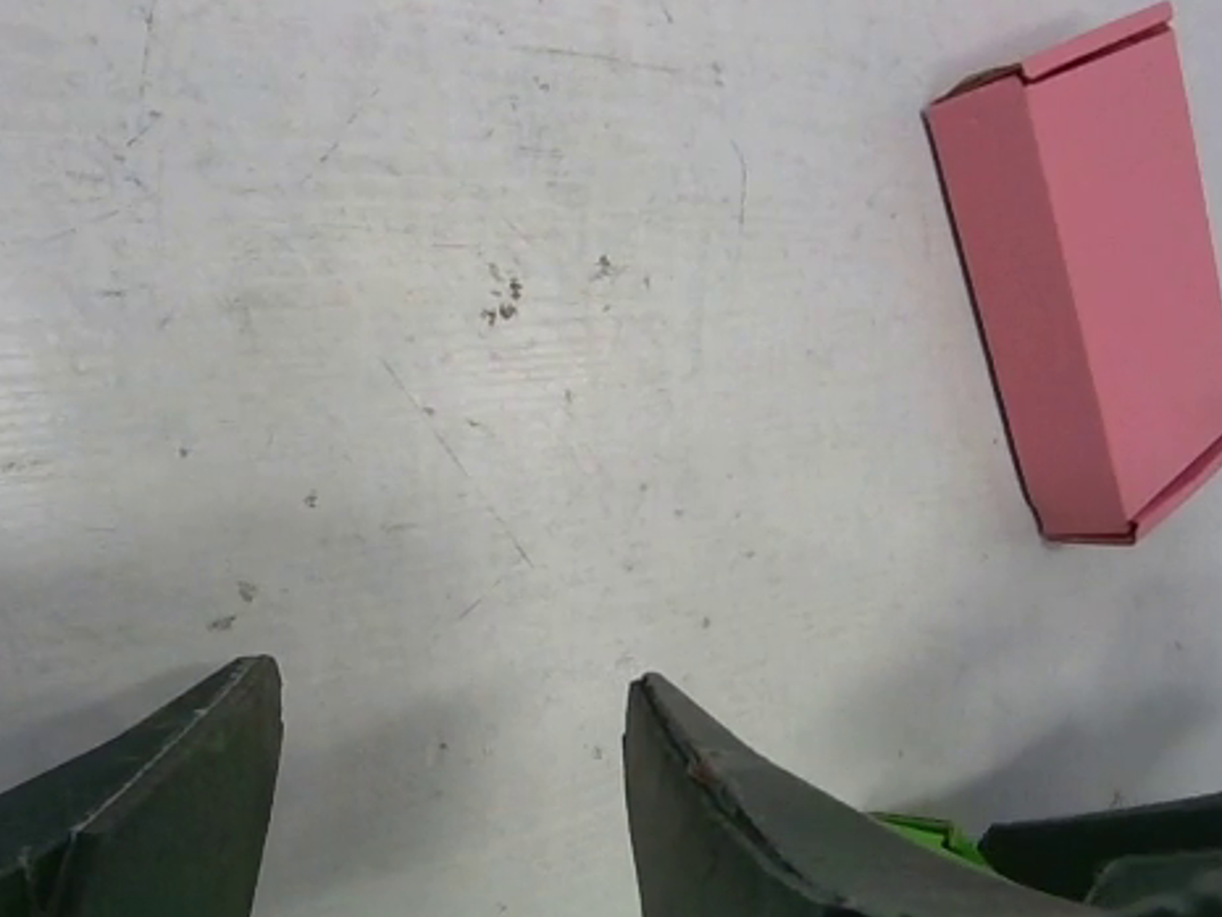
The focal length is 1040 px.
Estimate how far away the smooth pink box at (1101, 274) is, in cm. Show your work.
Actual size ≈ 12.7 cm
Edges: (1046, 54), (1162, 518)
Size in the image = √((1162 − 1046)² + (518 − 54)²) = 478 px
Depth = focal length × actual size ÷ size in the image = 1040 × 12.7 ÷ 478 = 27.6 cm
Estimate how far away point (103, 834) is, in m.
0.09
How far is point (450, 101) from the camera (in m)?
0.19
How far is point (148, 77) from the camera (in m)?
0.16
